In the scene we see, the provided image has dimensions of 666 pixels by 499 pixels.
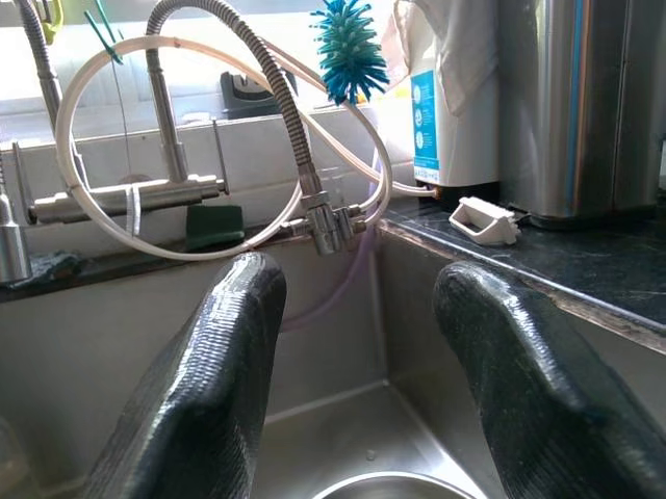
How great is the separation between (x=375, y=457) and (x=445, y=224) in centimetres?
26.0

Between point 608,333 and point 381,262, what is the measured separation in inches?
10.99

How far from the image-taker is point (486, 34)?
0.379 meters

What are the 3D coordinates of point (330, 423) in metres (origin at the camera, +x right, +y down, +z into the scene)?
(-0.007, 0.209, 0.502)

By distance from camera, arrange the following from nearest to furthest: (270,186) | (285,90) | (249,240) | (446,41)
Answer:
(285,90) → (446,41) → (249,240) → (270,186)

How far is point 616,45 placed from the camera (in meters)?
0.311

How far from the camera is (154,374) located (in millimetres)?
62

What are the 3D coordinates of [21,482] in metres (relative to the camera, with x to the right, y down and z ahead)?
(-0.290, 0.213, 0.383)

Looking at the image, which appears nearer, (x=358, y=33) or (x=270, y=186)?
(x=358, y=33)

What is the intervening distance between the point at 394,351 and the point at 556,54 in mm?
346

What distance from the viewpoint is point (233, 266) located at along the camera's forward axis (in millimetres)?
91

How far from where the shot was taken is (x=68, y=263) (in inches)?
15.94

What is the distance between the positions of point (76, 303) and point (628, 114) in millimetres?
523

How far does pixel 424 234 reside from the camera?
39.3cm

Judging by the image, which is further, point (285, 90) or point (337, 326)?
point (337, 326)

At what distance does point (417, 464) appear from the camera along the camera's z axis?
42.9 cm

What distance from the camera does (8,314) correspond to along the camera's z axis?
0.393 metres

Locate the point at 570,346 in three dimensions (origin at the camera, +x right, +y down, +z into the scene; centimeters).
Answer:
(3.7, 1.5, 6.4)

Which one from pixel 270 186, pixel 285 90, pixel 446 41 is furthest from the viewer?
pixel 270 186

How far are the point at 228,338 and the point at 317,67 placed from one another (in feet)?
1.092

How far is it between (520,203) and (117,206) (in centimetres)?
38.9

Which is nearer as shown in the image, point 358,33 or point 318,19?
point 358,33

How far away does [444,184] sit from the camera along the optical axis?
17.45 inches
